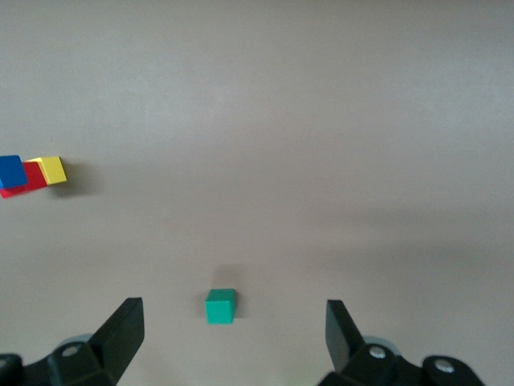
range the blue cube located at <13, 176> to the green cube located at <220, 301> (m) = 0.406
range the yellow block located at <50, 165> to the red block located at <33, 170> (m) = 0.040
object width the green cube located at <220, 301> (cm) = 5.7
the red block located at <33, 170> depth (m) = 0.539
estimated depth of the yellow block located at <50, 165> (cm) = 57.6
